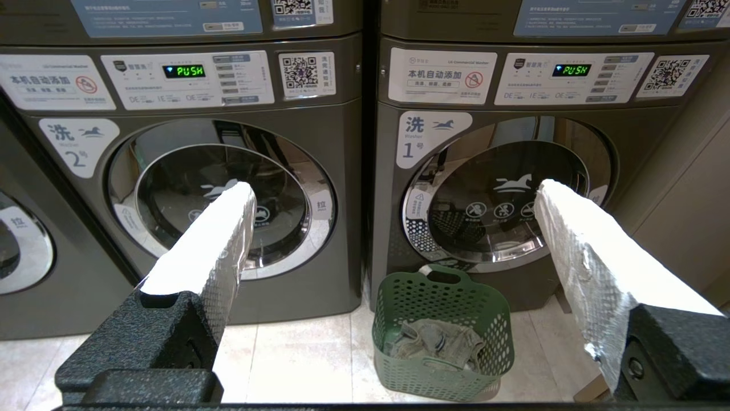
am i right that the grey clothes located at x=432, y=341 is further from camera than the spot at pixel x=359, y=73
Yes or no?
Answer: Yes.
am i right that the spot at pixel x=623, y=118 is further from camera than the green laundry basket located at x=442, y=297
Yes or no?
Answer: No.
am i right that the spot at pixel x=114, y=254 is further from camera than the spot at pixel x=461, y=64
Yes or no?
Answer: Yes.
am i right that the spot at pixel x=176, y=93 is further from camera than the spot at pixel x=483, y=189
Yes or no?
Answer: No.
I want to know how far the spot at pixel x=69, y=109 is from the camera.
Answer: Roughly 70.8 centimetres.
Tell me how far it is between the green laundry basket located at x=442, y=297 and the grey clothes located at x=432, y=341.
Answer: Roughly 15.4 centimetres.
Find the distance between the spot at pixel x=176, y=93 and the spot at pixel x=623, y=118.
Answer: Roughly 91.5 centimetres.
